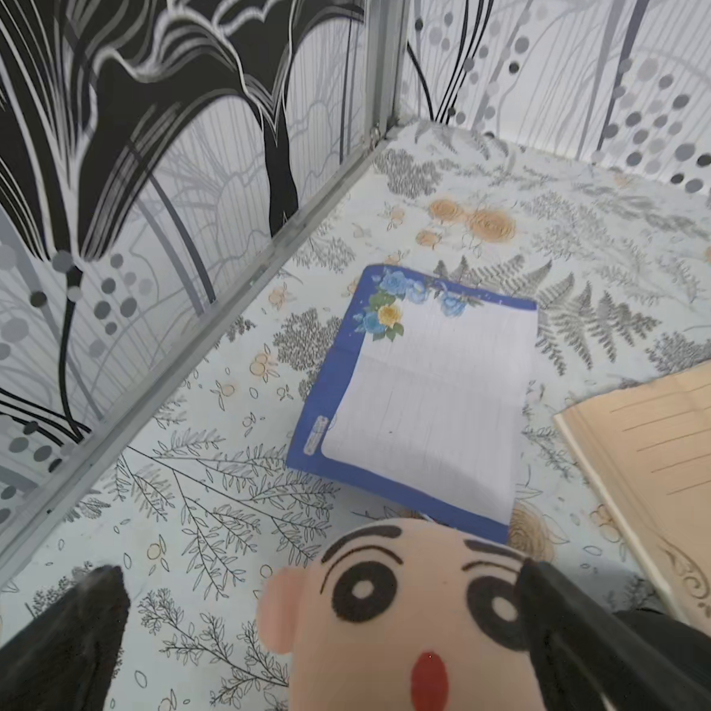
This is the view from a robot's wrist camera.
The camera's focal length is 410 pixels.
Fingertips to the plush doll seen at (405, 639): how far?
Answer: 5.7 centimeters
